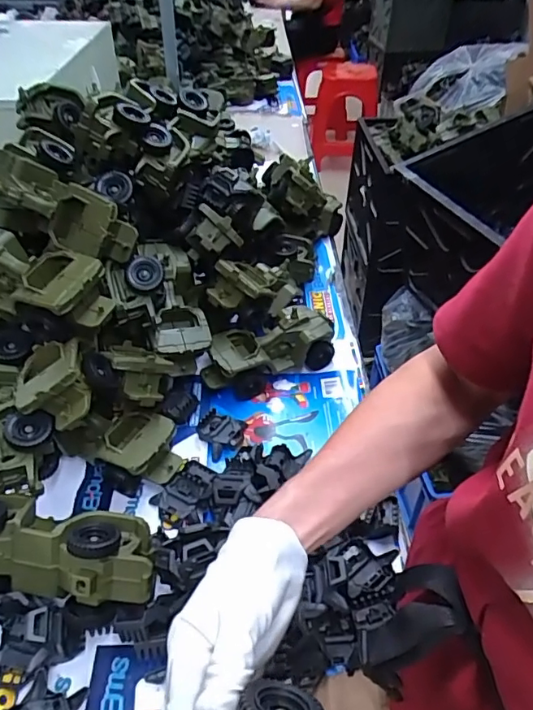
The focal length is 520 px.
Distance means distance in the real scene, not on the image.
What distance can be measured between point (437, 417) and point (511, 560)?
0.510 ft

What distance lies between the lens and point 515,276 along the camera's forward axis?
0.986 feet

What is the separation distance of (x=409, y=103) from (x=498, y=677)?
7.265 ft

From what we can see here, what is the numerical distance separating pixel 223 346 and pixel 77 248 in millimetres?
223

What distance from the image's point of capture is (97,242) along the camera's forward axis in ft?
1.784

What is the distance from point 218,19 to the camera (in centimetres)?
159.6

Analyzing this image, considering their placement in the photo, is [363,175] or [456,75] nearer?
[363,175]

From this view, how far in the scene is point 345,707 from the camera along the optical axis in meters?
0.445

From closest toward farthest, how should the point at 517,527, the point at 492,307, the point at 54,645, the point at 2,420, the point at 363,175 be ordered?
the point at 517,527 → the point at 492,307 → the point at 54,645 → the point at 2,420 → the point at 363,175

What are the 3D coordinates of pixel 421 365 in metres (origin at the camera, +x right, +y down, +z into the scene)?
(0.121, 0.008, 0.407)

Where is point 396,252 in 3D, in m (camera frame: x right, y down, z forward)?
(0.369, -0.291, 1.476)

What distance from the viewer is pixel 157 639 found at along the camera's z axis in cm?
45.6

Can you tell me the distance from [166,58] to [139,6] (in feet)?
0.903

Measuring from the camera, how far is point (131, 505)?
23.34 inches

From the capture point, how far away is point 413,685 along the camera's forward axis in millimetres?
350

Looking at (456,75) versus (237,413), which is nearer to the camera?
(237,413)

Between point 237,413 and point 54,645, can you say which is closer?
point 54,645

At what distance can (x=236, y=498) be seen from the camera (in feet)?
1.802

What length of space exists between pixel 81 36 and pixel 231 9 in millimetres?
799

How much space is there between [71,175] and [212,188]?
183 millimetres

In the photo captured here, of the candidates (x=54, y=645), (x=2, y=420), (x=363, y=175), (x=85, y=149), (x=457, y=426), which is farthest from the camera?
(x=363, y=175)

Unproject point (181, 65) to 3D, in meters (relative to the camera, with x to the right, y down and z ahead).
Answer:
(-0.240, -0.818, 1.471)

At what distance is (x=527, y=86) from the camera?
1856mm
